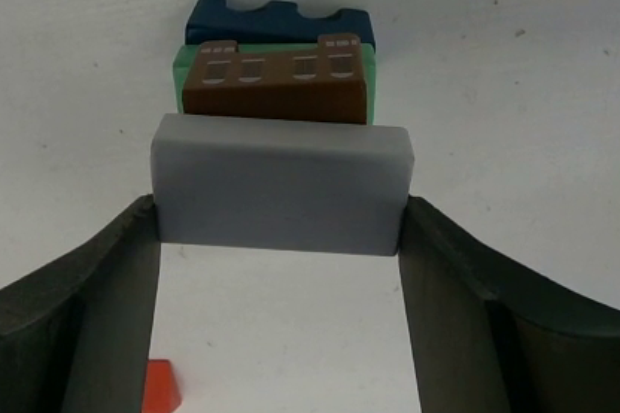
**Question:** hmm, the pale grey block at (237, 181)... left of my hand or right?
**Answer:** Left.

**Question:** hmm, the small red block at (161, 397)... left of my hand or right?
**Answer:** Left.

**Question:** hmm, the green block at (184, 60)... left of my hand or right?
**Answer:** Left.

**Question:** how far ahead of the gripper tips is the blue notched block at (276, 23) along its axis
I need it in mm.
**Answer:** 61 millimeters.

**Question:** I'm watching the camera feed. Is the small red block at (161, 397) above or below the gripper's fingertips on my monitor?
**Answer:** Below.

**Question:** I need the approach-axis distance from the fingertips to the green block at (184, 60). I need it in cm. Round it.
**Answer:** 4 centimeters.

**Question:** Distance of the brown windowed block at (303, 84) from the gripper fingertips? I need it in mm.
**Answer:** 28 millimeters.

